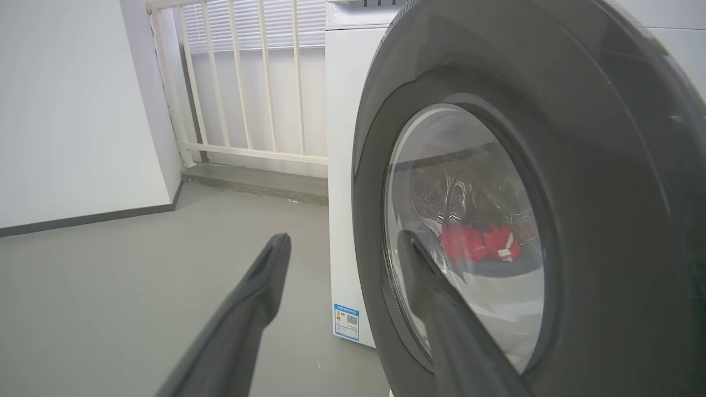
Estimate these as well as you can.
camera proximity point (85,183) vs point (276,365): Point (276,365).
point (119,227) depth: 1256 mm.
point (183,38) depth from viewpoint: 1288 mm.
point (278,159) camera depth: 1429 mm.
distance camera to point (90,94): 1079 mm.
